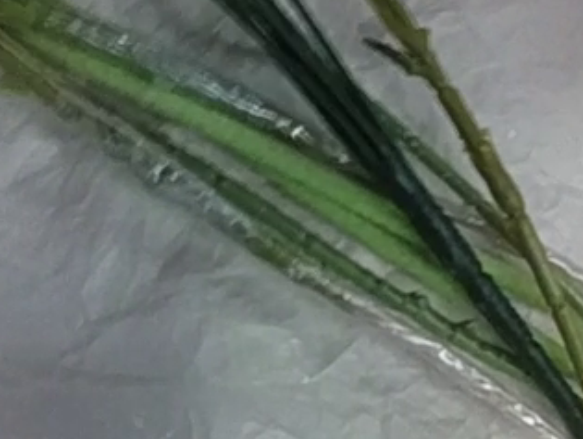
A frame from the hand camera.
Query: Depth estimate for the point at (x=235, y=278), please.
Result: 15.7 centimetres
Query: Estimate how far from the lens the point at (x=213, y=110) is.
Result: 15.0 centimetres
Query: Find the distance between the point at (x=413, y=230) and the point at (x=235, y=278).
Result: 4.7 centimetres
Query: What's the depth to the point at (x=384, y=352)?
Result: 16.2 centimetres
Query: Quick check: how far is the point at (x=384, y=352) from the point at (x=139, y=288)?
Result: 6.5 centimetres
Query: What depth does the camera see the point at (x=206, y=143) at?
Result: 15.6 centimetres
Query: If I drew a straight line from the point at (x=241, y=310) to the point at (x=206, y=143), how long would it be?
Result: 4.2 centimetres
